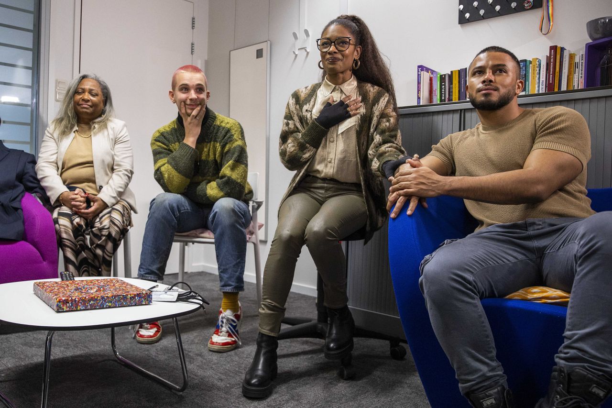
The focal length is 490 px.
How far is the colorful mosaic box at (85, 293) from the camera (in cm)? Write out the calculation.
Edge pixels: (37, 297), (151, 291)
Real size ≈ 30.9 cm
Size in the image = √((151 − 37)² + (297 − 291)²) = 114 px
Distance from the camera = focal length × real size ÷ size in the image = 490 × 30.9 ÷ 114 = 132.8 cm
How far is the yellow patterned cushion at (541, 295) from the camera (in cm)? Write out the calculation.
Edge pixels: (507, 295), (568, 303)
Real size ≈ 14.6 cm
Size in the image = √((568 − 507)² + (303 − 295)²) = 62 px
Distance from the camera = focal length × real size ÷ size in the image = 490 × 14.6 ÷ 62 = 115.4 cm
